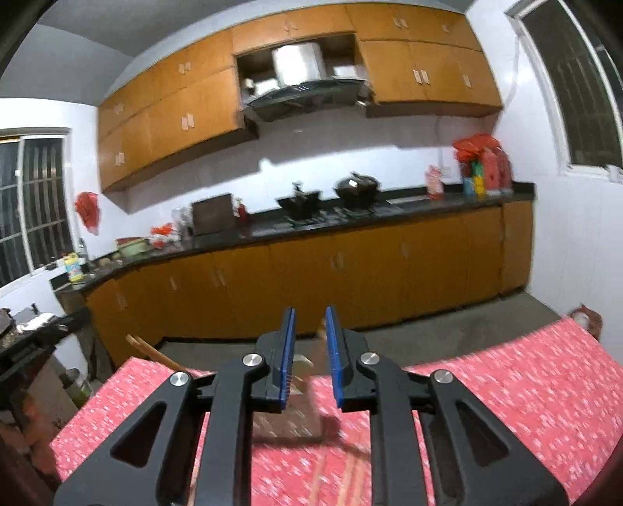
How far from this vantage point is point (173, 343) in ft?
5.633

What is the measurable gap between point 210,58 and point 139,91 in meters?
0.764

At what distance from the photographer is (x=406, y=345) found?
4.278 ft

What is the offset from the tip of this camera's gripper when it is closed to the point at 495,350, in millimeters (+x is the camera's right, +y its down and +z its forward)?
(385, 168, 231)

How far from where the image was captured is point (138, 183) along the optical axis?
6.429 ft

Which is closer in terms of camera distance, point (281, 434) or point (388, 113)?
point (281, 434)

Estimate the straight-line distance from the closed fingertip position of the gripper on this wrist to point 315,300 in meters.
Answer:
1.379

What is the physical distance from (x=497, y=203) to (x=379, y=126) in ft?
3.496

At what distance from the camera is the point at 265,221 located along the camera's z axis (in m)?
1.856

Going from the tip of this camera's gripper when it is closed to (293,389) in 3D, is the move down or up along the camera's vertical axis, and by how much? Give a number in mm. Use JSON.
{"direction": "down", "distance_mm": 119}

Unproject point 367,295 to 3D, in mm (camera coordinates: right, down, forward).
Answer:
(352, 264, 1447)

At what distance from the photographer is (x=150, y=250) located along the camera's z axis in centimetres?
176.0

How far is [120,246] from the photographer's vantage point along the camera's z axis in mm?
1789

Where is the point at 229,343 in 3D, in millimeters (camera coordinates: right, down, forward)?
(-628, 692, 1681)

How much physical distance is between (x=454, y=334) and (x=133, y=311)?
225.5 centimetres

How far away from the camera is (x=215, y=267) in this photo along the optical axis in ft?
4.846

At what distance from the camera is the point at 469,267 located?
1339mm

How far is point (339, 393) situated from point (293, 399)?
227 millimetres

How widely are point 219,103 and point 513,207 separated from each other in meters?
2.178

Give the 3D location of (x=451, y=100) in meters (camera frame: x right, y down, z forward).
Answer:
(0.999, -1.084, 1.229)

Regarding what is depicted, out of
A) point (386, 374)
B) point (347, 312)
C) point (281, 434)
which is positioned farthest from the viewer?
point (347, 312)

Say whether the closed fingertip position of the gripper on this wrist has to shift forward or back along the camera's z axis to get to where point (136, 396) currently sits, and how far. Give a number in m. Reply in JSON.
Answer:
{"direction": "forward", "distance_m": 0.247}

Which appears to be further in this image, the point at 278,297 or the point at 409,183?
the point at 409,183

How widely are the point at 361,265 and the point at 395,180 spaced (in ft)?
2.754

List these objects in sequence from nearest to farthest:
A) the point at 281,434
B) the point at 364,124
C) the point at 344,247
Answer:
1. the point at 281,434
2. the point at 344,247
3. the point at 364,124

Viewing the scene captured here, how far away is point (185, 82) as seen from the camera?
1.323m
